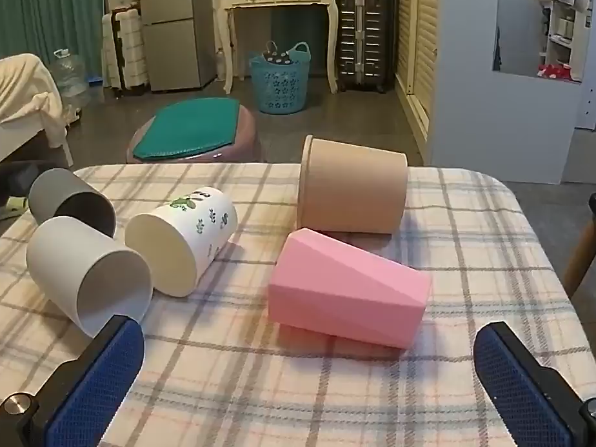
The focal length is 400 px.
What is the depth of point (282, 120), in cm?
209.1
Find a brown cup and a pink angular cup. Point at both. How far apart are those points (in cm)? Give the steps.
Brown cup: at (351, 187), depth ~ 32.2 cm
Pink angular cup: at (327, 286), depth ~ 23.8 cm
Gap in the image plane ~ 6.8 cm
Depth gap = 32.2 - 23.8 = 8.4 cm
Total distance = sqrt(gap in the image plane**2 + depth gap**2) = sqrt(6.8**2 + 8.4**2) = 10.8 cm
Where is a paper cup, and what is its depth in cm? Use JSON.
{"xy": [93, 295], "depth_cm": 25.2}
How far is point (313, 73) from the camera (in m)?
2.672
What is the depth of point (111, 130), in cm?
210.3
